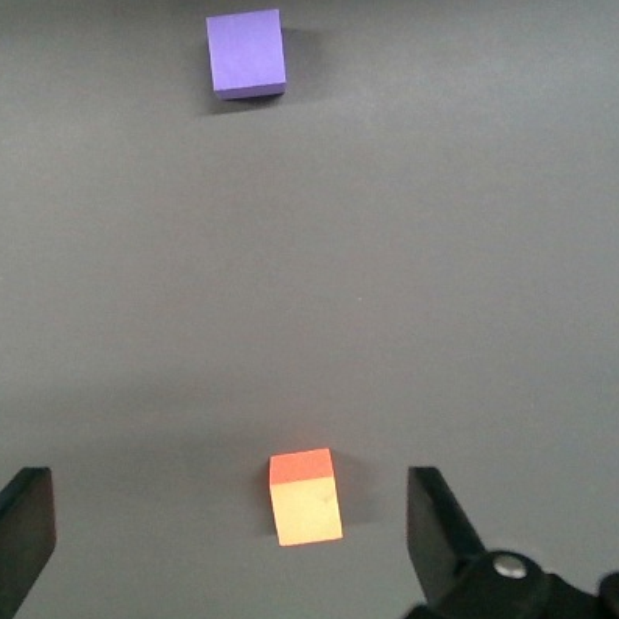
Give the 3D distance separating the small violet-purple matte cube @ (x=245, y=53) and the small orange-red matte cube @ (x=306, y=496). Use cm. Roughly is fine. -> Approx. 39 centimetres
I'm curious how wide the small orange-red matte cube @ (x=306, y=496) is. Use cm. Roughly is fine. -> Approx. 6 centimetres
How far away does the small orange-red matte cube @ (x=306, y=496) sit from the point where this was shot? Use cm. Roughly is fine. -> Approx. 55 centimetres
